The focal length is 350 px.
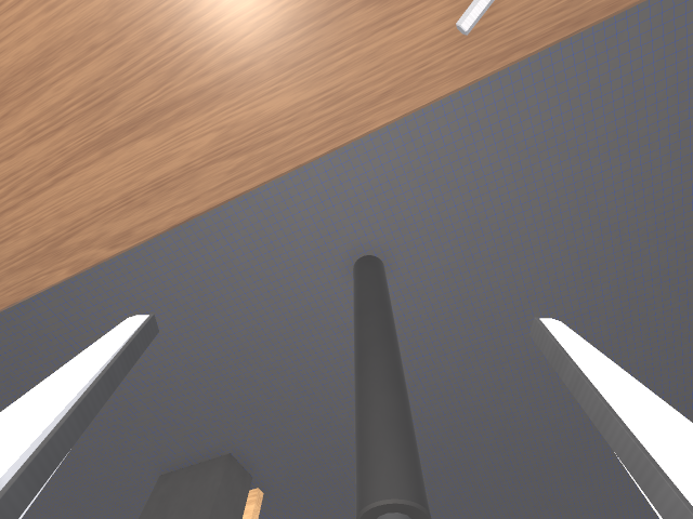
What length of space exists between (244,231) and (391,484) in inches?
28.40

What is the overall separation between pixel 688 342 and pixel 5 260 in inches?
63.04

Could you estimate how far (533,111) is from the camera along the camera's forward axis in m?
0.812

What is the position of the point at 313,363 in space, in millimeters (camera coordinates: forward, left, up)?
(1157, 109, -346)

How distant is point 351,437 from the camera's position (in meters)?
1.314

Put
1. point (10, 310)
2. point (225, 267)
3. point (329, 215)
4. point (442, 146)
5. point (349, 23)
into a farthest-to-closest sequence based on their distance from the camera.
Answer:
point (10, 310) > point (225, 267) > point (329, 215) > point (442, 146) > point (349, 23)

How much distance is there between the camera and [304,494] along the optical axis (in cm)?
147.6

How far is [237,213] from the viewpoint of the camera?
36.62 inches

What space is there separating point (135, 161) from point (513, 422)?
4.694ft

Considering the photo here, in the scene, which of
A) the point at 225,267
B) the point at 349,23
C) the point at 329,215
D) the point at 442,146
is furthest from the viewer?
the point at 225,267

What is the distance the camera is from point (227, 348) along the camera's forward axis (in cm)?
113.3

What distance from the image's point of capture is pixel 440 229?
3.095 ft

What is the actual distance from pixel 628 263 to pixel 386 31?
1095 mm

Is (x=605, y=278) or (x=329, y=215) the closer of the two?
(x=329, y=215)

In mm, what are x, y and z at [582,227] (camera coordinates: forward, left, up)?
(936, -631, 86)

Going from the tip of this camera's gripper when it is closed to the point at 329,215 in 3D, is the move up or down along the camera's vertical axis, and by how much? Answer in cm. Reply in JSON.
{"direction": "up", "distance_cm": 13.1}

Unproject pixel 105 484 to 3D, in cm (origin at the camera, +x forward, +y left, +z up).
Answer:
(146.3, 100.9, -94.6)

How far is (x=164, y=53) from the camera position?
22.1 centimetres

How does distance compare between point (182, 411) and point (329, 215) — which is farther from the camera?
point (182, 411)

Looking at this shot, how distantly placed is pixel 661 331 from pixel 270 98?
4.502ft

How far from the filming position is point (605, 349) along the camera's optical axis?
1116 millimetres

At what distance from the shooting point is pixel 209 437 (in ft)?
4.343

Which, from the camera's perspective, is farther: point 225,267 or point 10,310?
point 10,310

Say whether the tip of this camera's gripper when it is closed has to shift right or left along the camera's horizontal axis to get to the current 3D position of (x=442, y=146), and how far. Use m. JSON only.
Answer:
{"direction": "right", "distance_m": 0.233}

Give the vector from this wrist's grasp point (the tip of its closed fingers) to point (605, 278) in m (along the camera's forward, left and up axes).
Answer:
(0.924, -0.745, -0.040)

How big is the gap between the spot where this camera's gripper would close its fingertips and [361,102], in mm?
194

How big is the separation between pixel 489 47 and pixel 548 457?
5.270ft
